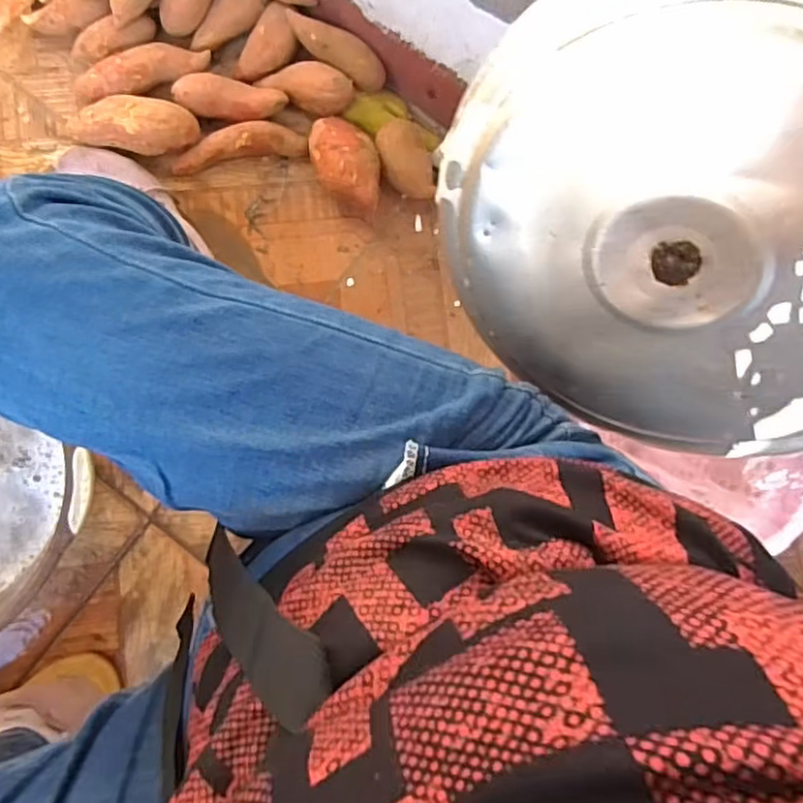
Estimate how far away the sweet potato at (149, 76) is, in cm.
80.3
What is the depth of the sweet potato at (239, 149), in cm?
82.2
